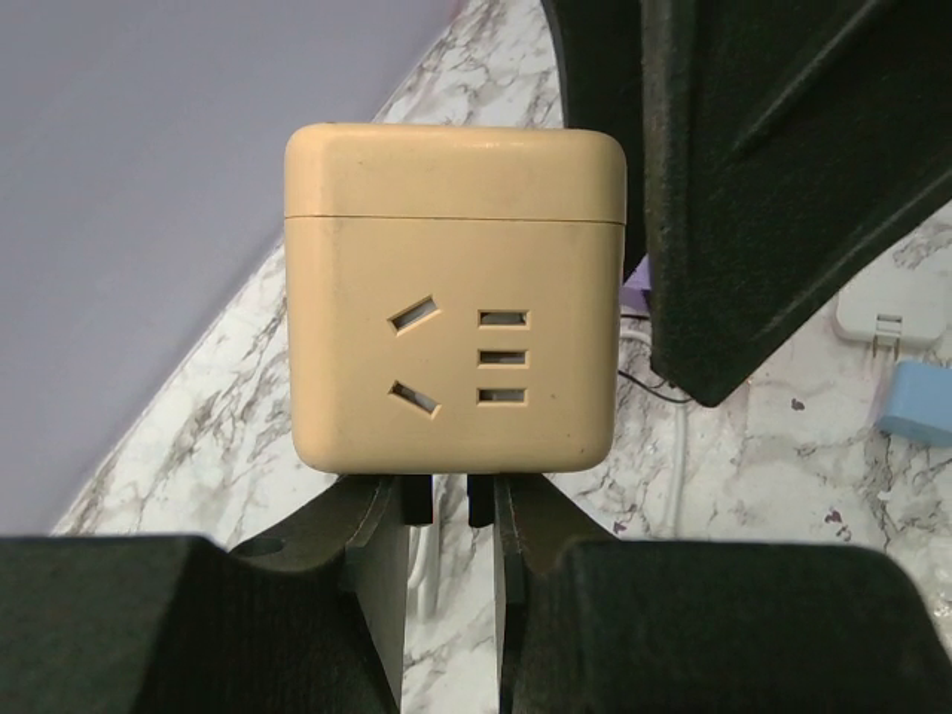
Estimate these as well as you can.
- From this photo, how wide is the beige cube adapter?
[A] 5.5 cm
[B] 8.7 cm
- A
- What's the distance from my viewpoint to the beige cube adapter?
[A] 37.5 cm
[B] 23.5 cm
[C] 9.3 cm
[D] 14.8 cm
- C
